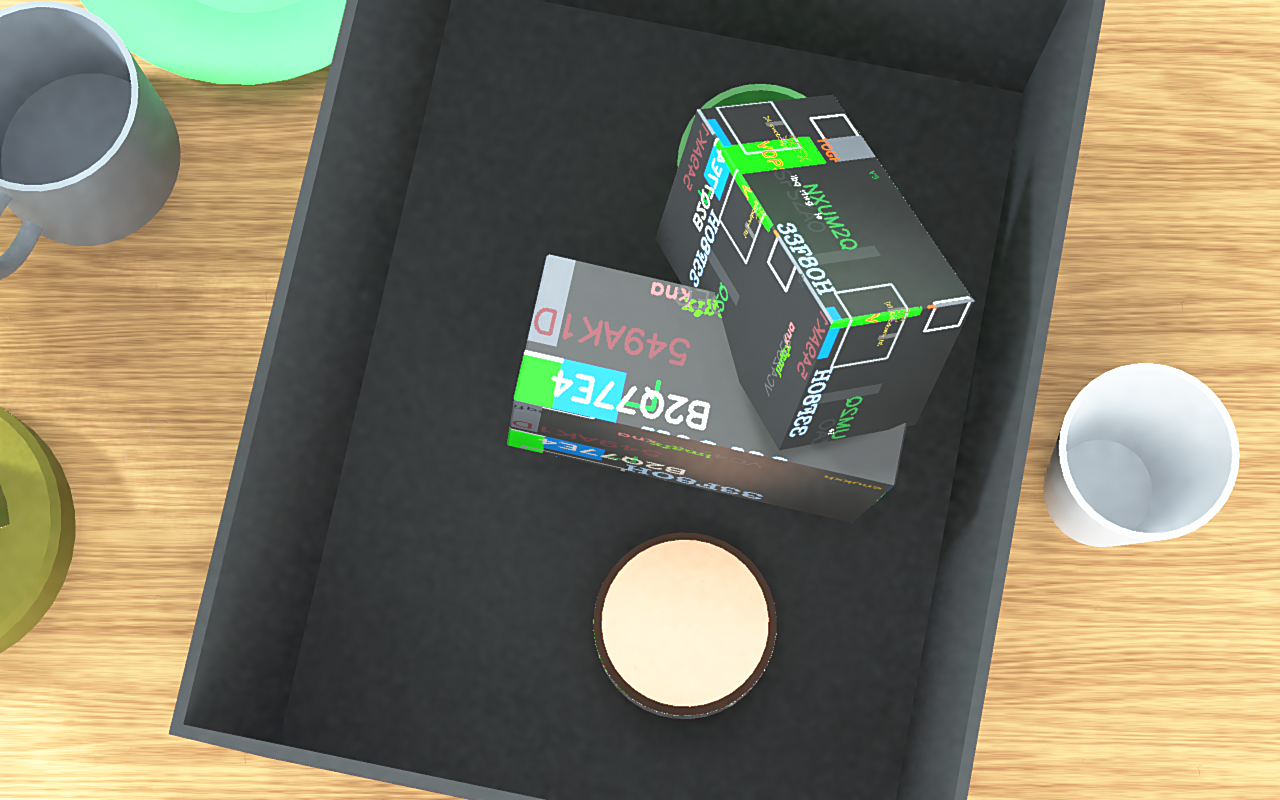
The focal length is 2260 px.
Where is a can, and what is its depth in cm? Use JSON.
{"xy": [684, 625], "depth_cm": 104.2}
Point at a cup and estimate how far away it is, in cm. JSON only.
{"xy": [1141, 458], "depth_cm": 108.9}
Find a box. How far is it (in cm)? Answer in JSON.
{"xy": [671, 398], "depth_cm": 93.7}
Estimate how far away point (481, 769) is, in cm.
106.4
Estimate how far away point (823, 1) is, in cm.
106.4
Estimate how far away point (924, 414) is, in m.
1.096
